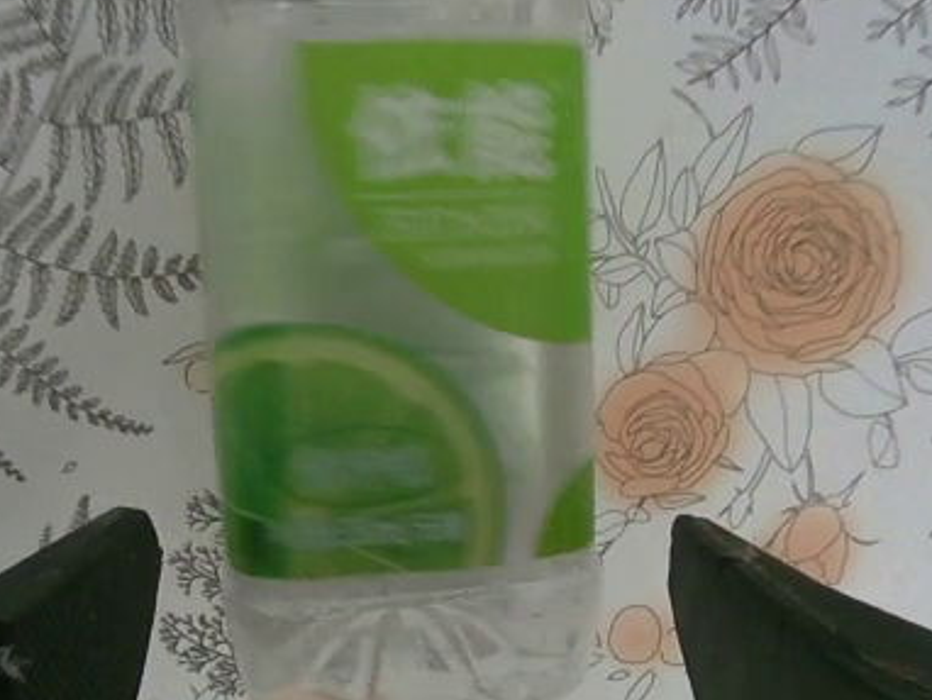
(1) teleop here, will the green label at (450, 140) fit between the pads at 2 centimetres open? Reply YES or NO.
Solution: NO
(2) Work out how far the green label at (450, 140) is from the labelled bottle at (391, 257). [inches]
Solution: 0.7 inches
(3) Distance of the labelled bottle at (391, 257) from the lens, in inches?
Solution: 5.0 inches
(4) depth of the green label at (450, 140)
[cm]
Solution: 12.7 centimetres
